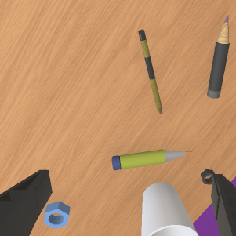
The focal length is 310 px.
From the marker at (219, 62) to the nut at (206, 174) it is 16.3 centimeters.
Out of the nut at (206, 174) and the marker at (219, 62), the one further from the camera is the nut.
The z-distance from the camera to the point at (60, 147) is 41.4 centimeters.
